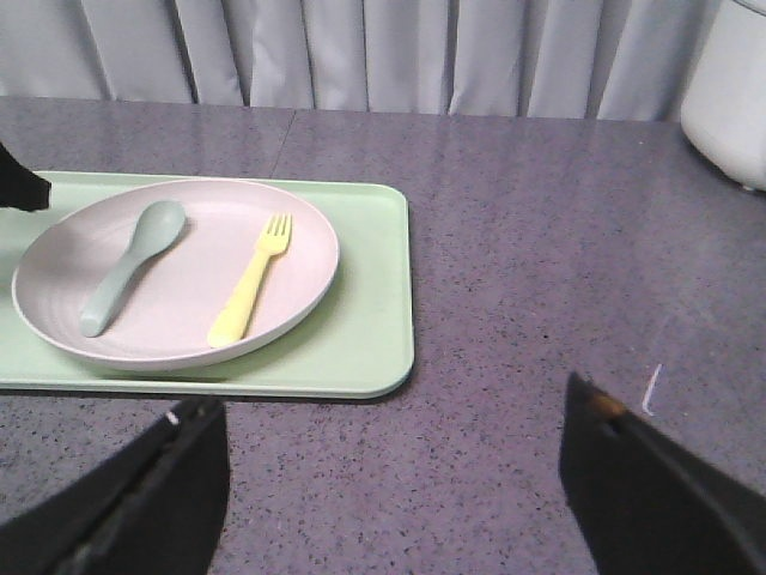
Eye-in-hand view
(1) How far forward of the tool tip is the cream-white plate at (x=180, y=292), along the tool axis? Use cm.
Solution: 31.1 cm
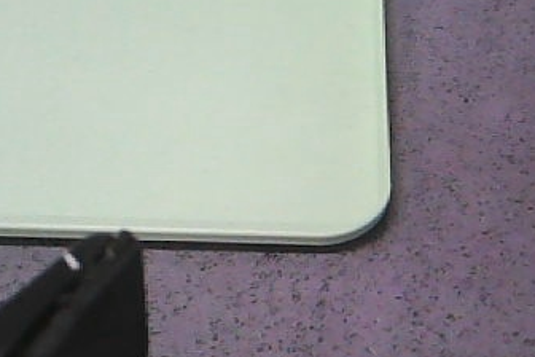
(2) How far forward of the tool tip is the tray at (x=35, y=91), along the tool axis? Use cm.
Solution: 31.9 cm
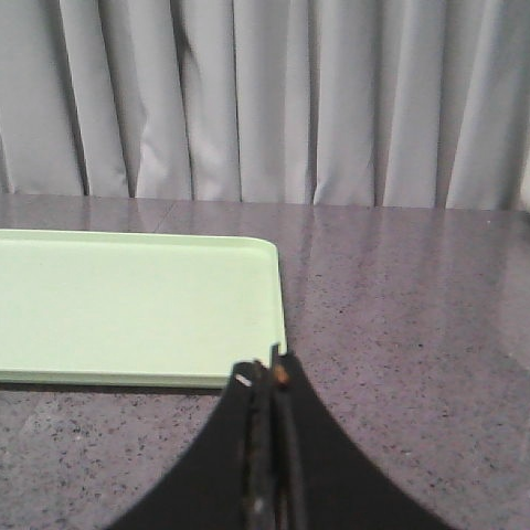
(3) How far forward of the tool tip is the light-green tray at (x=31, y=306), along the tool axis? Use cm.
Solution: 27.4 cm
